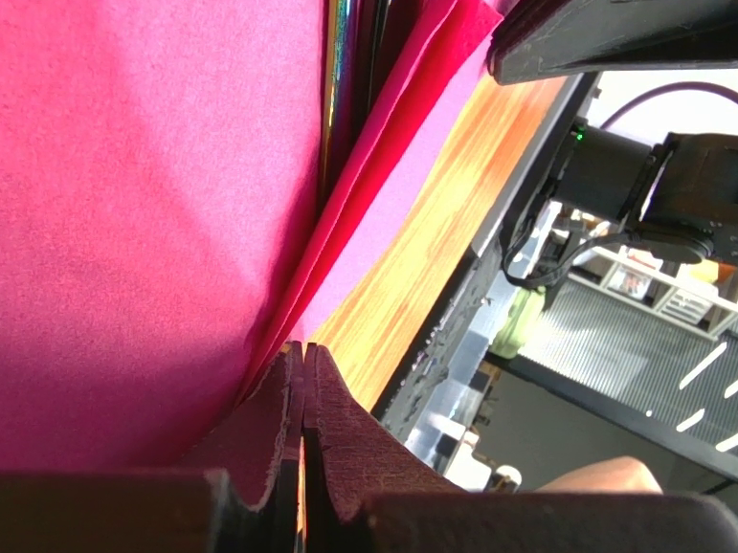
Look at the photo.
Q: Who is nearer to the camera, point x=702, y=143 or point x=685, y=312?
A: Point x=702, y=143.
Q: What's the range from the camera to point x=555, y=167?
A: ~47.8 cm.
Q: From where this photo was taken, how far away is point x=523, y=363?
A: ~434.6 cm.
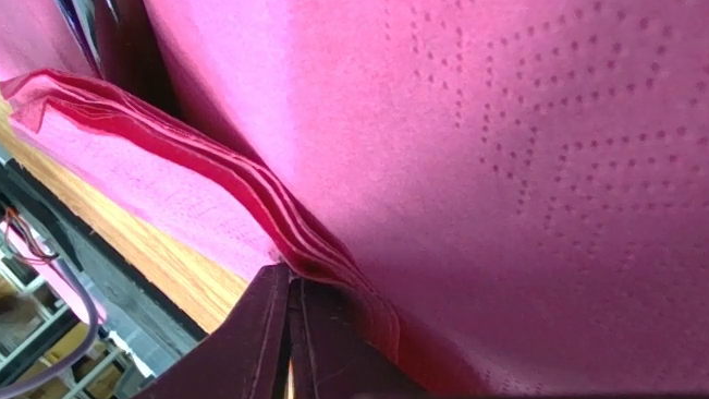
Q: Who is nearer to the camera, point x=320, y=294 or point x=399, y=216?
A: Point x=399, y=216.
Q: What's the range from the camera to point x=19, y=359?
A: ~430.9 cm.
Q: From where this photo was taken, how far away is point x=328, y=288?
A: ~13.0 cm.
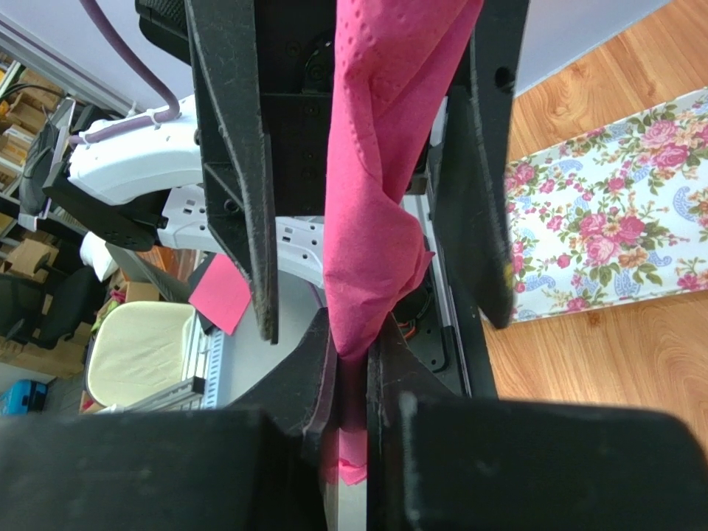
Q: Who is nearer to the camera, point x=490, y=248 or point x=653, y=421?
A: Point x=653, y=421.
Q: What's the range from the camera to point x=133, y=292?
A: ~175.9 cm.
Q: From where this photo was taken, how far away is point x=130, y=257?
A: ~162.6 cm.
